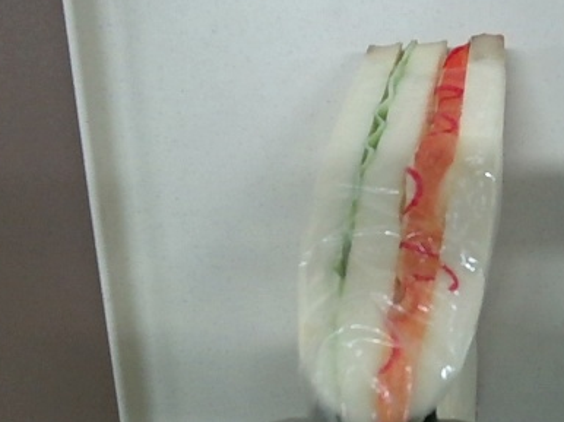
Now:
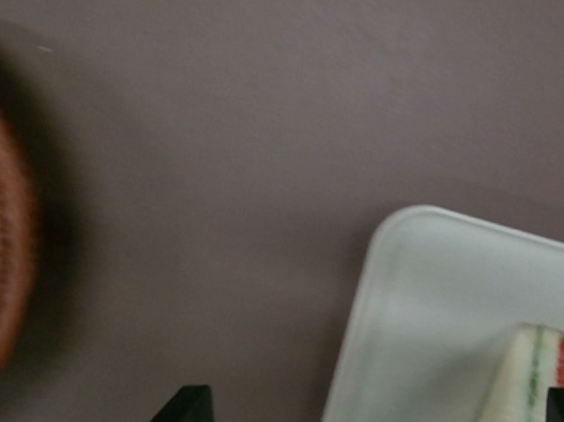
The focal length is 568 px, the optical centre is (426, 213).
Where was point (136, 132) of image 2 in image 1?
out of view
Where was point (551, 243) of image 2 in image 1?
out of view
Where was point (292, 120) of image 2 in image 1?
out of view
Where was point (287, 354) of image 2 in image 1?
[28, 216]
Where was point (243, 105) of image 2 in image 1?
out of view
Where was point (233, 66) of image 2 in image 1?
out of view
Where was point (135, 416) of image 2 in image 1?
out of view
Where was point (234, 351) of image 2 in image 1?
out of view
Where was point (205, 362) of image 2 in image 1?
out of view
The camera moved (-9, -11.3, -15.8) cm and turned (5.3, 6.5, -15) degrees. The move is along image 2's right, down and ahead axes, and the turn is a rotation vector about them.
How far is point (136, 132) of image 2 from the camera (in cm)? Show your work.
In image 1: out of view, so can't triangulate
Estimated depth ≈ 34.4 cm
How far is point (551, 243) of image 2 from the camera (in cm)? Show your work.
In image 1: out of view, so can't triangulate
Estimated depth ≈ 35.0 cm
